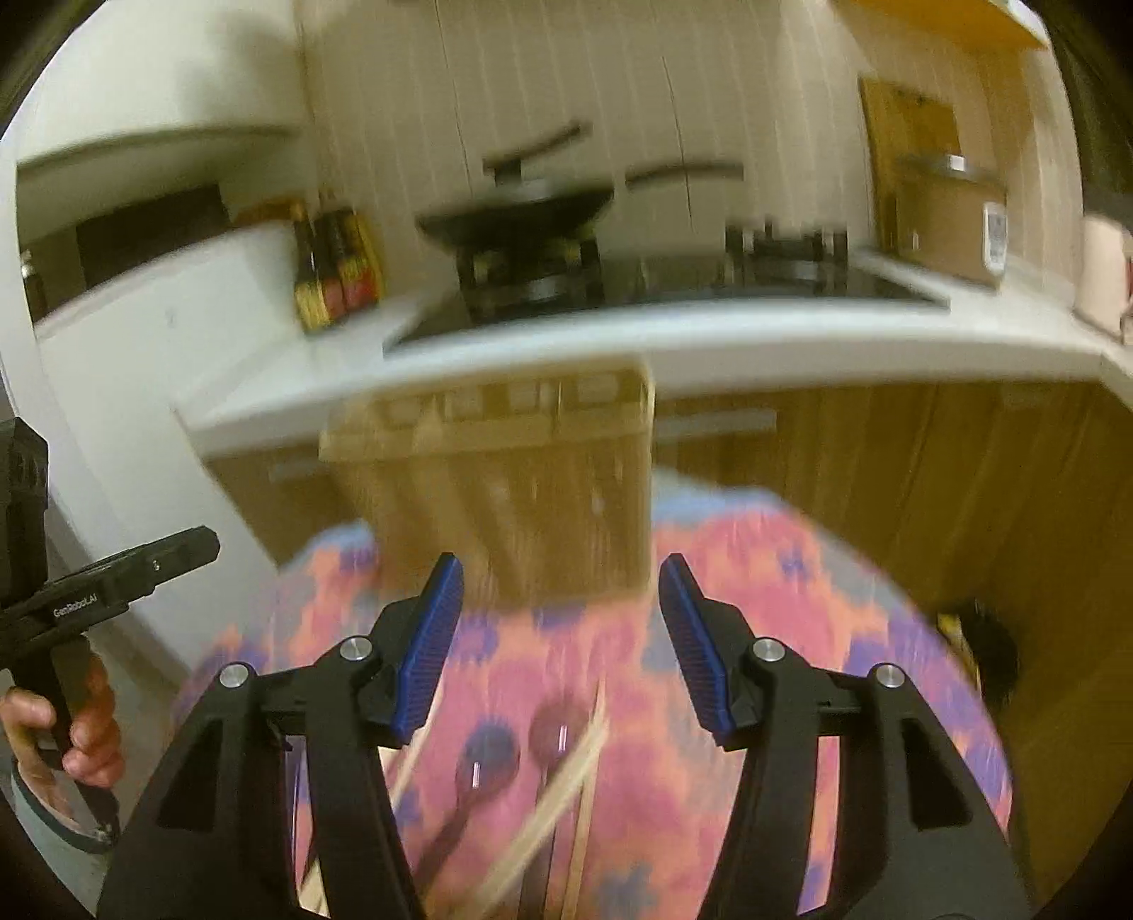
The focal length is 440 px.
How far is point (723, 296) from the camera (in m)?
0.432
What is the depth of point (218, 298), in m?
0.521
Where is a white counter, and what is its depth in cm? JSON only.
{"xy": [638, 340], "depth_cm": 36.6}
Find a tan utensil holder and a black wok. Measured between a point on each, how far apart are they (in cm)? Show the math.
Tan utensil holder: pixel (510, 489), depth ≈ 22.1 cm
Black wok: pixel (517, 213), depth ≈ 48.3 cm
Difference across the image ≈ 32.8 cm
Depth difference = 48.3 - 22.1 = 26.2 cm
Total distance = √(difference across the image² + depth difference²) = √(32.8² + 26.2²) = 42.0 cm
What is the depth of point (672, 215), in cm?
79.2
